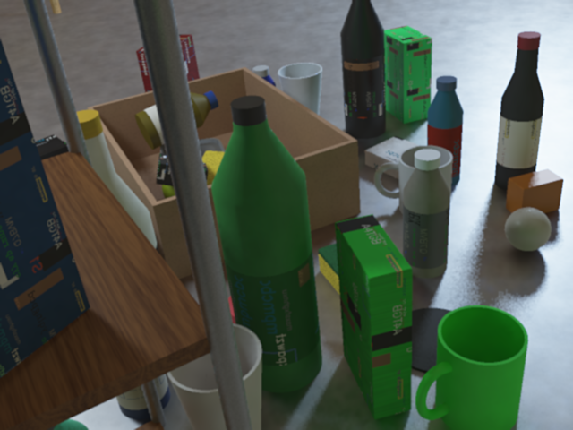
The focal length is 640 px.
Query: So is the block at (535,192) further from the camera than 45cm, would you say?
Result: Yes.
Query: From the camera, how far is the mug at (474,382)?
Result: Roughly 57.5cm.
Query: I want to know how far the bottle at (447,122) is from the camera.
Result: Roughly 95.0cm.
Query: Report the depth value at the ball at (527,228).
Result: Roughly 81.5cm.
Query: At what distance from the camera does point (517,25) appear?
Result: Roughly 165.0cm.
